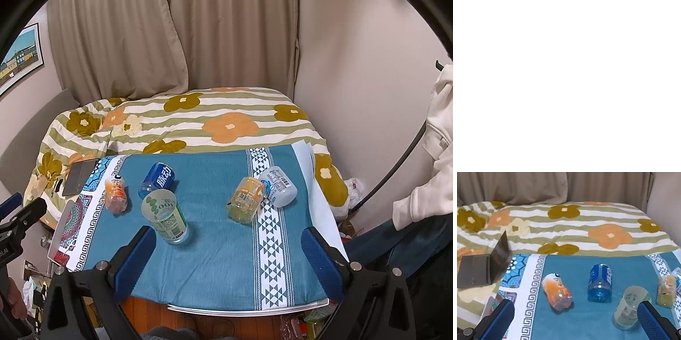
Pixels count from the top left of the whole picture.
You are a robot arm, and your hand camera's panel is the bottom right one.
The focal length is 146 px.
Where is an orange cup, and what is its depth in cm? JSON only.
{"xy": [557, 291], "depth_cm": 34.0}
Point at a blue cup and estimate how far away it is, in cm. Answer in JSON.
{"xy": [600, 283], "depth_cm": 35.7}
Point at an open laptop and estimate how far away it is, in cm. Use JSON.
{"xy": [485, 265], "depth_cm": 73.8}
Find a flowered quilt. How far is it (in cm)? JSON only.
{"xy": [553, 225], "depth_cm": 102.3}
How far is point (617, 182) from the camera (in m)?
1.349
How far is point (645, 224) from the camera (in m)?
1.069
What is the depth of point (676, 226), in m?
1.000
